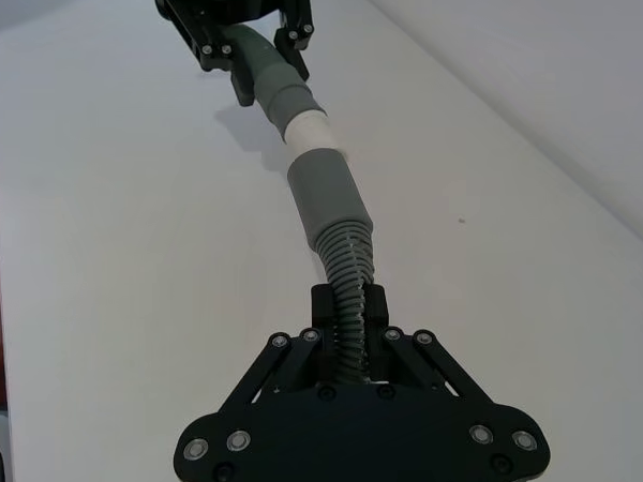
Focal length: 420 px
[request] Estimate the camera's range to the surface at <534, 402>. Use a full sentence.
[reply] Relative to the camera, the surface at <534, 402> sits at a depth of 25.6 cm.
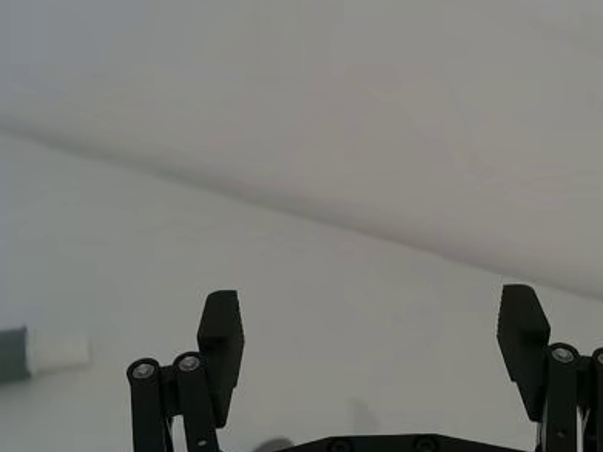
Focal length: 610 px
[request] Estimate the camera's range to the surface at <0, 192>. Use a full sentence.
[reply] Relative to the camera, the surface at <0, 192> sits at a depth of 41.4 cm.
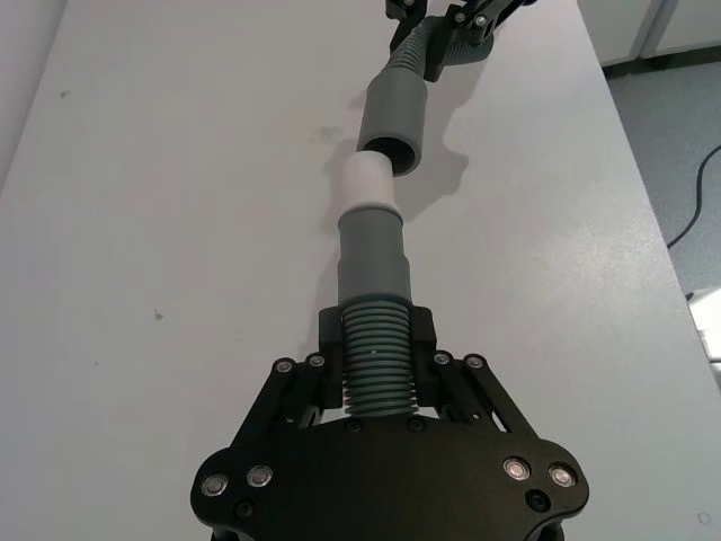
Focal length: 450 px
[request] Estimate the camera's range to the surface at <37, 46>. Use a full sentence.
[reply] Relative to the camera, the surface at <37, 46> sits at a depth of 46.2 cm.
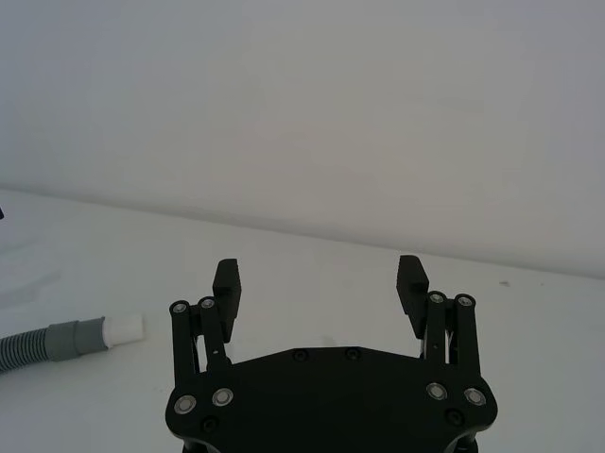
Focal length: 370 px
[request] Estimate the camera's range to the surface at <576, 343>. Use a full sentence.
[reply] Relative to the camera, the surface at <576, 343> sits at a depth of 30.2 cm.
